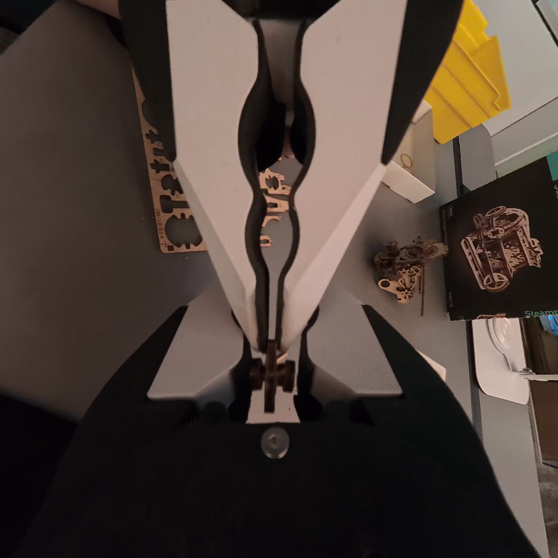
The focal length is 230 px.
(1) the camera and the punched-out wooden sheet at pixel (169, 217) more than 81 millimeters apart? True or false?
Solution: True.
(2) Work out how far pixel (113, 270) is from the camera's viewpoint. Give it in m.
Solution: 0.168 meters.
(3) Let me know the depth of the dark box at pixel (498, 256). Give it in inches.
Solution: 12.2 inches.
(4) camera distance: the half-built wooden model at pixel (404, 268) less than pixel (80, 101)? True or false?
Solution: False.
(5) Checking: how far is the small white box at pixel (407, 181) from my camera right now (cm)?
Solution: 33.3 centimeters.
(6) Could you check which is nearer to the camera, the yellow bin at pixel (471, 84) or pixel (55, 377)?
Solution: Pixel (55, 377).
